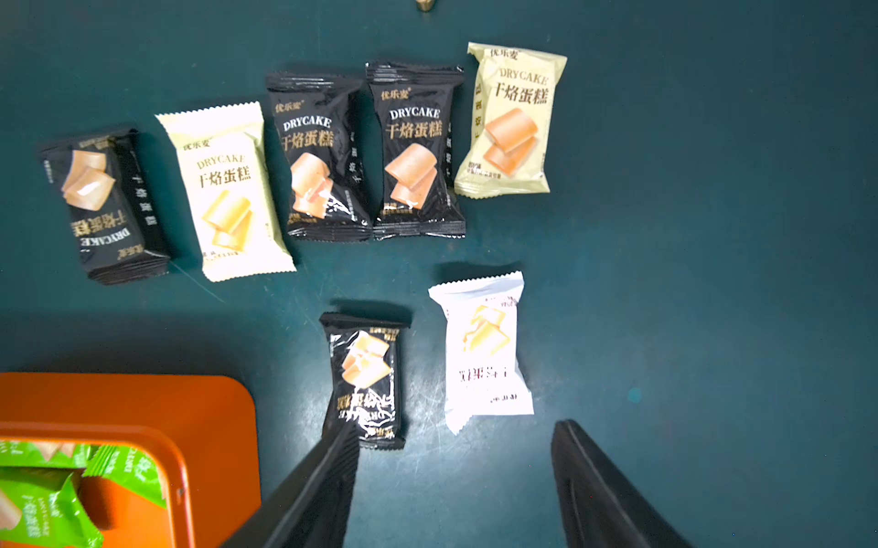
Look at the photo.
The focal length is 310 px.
Q: With a barrier placed midway between the white cookie packet at (486, 389) and the yellow packet at (215, 135), which side of it in the image, left or right, would the arm reach to grab the white cookie packet at (486, 389)?
A: right
Q: Moving a pointer rightward across the image, is the yellow packet at (215, 135) reached after the white cookie packet at (486, 389)?
A: no
